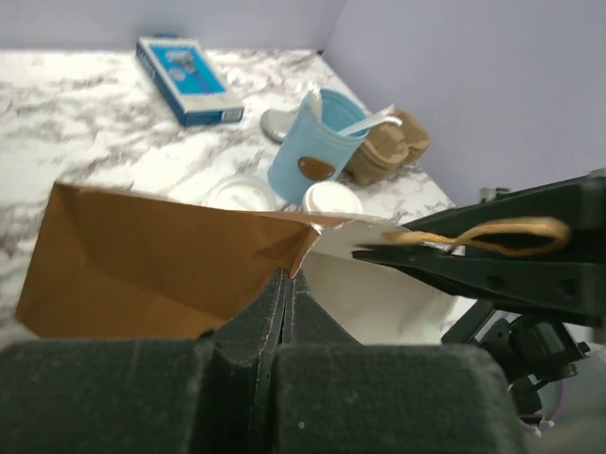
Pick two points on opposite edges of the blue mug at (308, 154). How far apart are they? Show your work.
True span ≈ 18.4 cm
Edges: (280, 195), (348, 98)
Apparent span = √((348 − 280)² + (195 − 98)²) = 118 px
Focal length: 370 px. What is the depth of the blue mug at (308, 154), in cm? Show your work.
Depth = focal length × true span ÷ apparent span = 370 × 18.4 ÷ 118 = 57.7 cm
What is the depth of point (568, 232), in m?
0.167
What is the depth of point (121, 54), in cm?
64.5
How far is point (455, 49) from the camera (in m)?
0.756
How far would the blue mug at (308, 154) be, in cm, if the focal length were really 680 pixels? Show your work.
Depth = focal length × true span ÷ apparent span = 680 × 18.4 ÷ 118 = 106.0 cm
